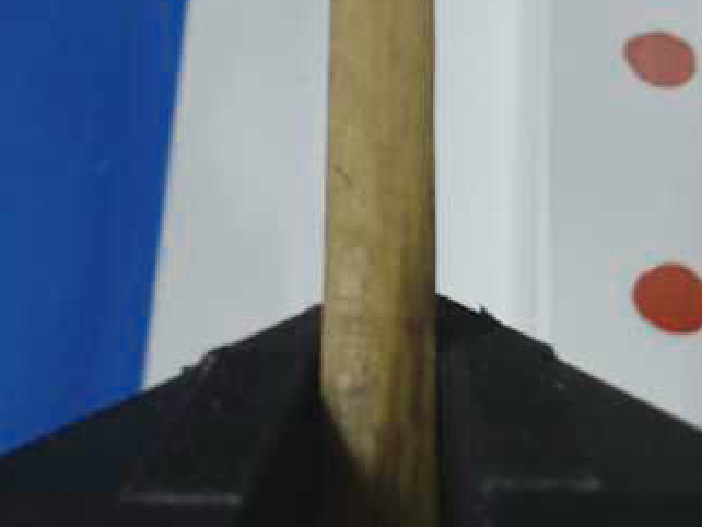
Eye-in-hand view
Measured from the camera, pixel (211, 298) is 31.0cm away.
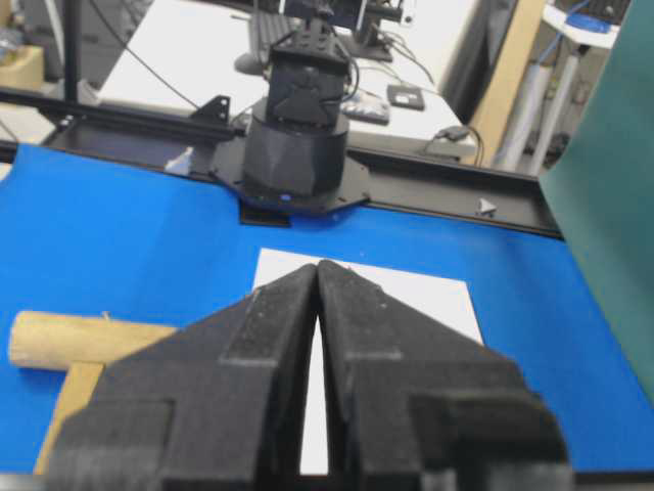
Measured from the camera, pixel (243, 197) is 72.9cm away.
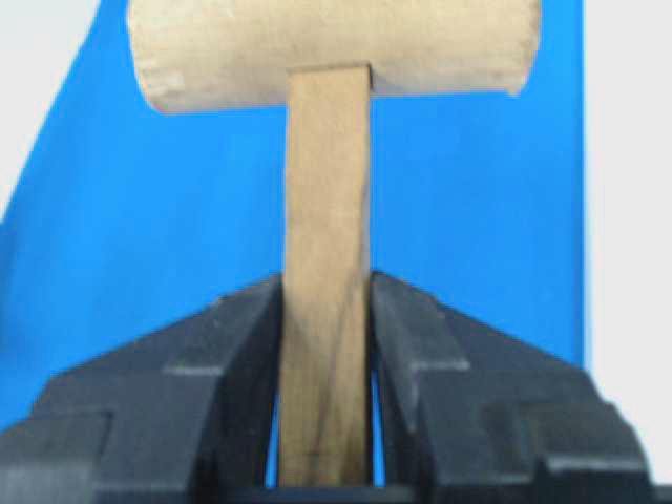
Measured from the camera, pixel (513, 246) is 31.2cm away.
